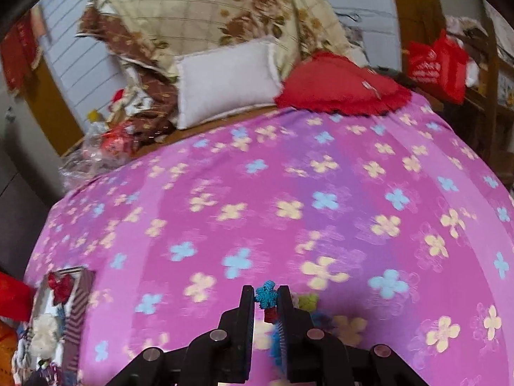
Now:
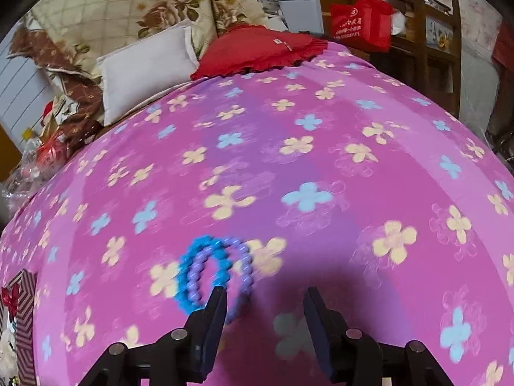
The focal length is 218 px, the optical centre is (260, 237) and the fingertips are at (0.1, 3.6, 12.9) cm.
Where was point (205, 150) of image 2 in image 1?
[301, 207]
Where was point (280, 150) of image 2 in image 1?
[371, 228]
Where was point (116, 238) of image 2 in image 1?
[202, 275]
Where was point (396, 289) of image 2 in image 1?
[433, 372]
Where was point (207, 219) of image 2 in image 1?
[304, 286]
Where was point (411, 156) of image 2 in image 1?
[474, 253]
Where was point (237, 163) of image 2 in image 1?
[333, 233]
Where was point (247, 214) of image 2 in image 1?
[339, 290]
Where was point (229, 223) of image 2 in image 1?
[324, 295]
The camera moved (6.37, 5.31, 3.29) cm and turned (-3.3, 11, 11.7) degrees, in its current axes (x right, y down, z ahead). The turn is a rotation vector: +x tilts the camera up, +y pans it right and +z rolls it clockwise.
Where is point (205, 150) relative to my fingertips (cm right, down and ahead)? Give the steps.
In image 1: (301, 207)
Lens distortion: too large to triangulate
Estimated depth ≈ 27.6 cm
Right of the camera ≈ -7.6 cm
Down from the camera ≈ -11.9 cm
From the fingertips = (right, down, depth) − fingertips = (-7.6, -11.9, 27.6) − (0.1, 3.6, 12.9) = (-7.7, -15.5, 14.7) cm
Between the fingers? no
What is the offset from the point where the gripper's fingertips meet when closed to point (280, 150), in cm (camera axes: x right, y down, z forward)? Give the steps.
In image 1: (371, 228)
Lens distortion: noticeable, but triangulation still works here
With the camera's turn undone = (371, 228) rotated by (3.3, -11, -11.7) degrees = (318, 200)
Disparity in y = 200 − 150 = 50 px
Pixels from centre = 200 − 237 = -37 px
Depth = (focal length × move down − pixels from centre × move ahead) ÷ disparity = (218 × 5.31 − (-37) × 3.29) ÷ 50 = (1157.58 − (-121.73)) ÷ 50 = 1279.31 ÷ 50 = 25.6 cm
Right of the camera ≈ 2.4 cm
Down from the camera ≈ -10.8 cm
From the fingertips = (right, down, depth) − fingertips = (2.4, -10.8, 25.6) − (0.1, 3.6, 12.9) = (2.3, -14.4, 12.7) cm
Between the fingers? no
